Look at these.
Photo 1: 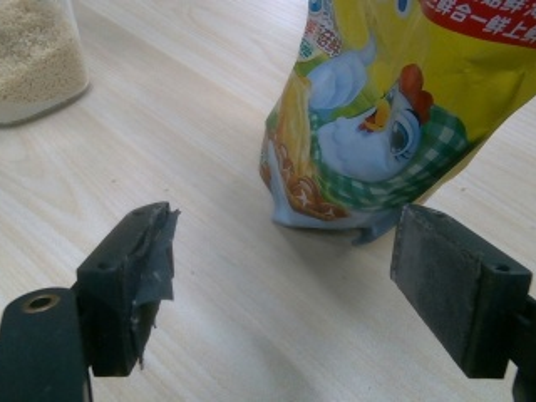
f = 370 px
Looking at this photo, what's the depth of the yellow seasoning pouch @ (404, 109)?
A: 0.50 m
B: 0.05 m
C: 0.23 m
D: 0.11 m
D: 0.11 m
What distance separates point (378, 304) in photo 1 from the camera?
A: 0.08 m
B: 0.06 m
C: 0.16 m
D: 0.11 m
C: 0.16 m
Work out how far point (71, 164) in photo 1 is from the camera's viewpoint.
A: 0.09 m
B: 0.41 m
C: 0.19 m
C: 0.19 m
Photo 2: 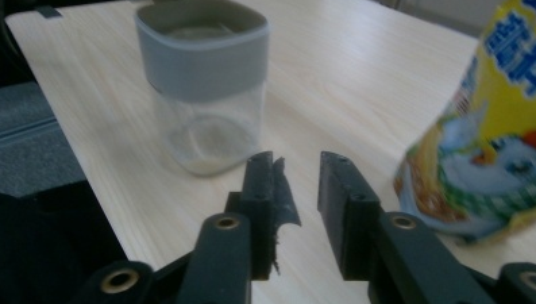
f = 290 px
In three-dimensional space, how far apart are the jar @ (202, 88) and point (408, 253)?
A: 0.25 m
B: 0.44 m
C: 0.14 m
C: 0.14 m
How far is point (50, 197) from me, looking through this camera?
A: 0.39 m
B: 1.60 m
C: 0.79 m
A: 0.39 m
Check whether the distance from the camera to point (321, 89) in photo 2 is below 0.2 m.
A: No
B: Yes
A: No
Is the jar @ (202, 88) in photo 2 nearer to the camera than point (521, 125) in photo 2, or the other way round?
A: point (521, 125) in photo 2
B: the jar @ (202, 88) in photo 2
A: point (521, 125) in photo 2
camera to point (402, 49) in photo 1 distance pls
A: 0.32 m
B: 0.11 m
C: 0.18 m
B: 0.11 m
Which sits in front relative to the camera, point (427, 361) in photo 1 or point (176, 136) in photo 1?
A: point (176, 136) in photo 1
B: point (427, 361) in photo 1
B: point (427, 361) in photo 1
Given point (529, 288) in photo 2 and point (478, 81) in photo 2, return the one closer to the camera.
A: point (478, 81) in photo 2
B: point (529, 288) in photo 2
B: point (529, 288) in photo 2
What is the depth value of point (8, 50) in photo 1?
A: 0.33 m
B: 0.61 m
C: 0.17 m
C: 0.17 m
